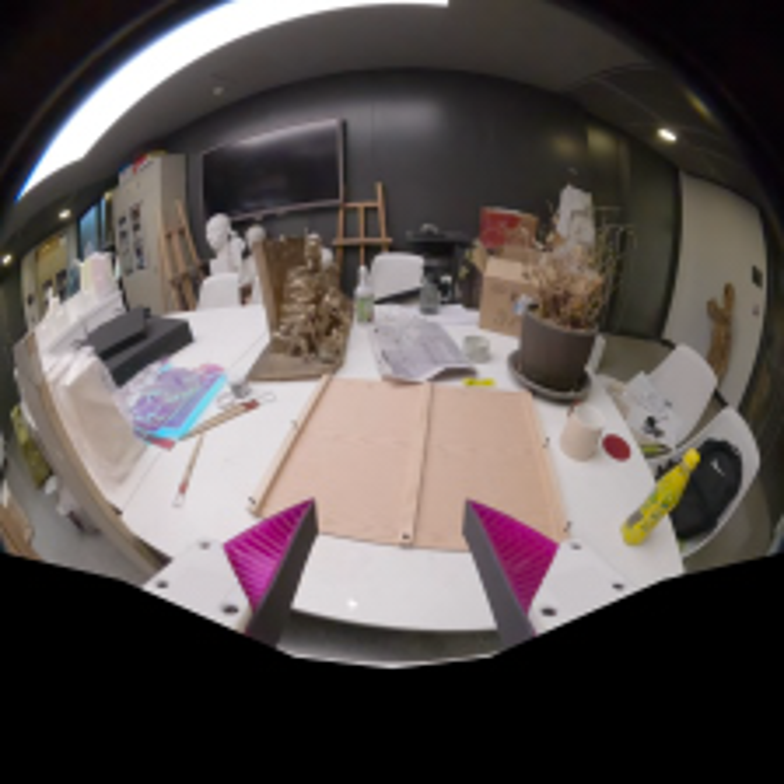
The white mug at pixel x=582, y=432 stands 3.6 inches high.
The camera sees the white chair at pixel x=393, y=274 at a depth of 80.5 inches.
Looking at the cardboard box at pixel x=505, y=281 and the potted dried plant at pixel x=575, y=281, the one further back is the cardboard box.
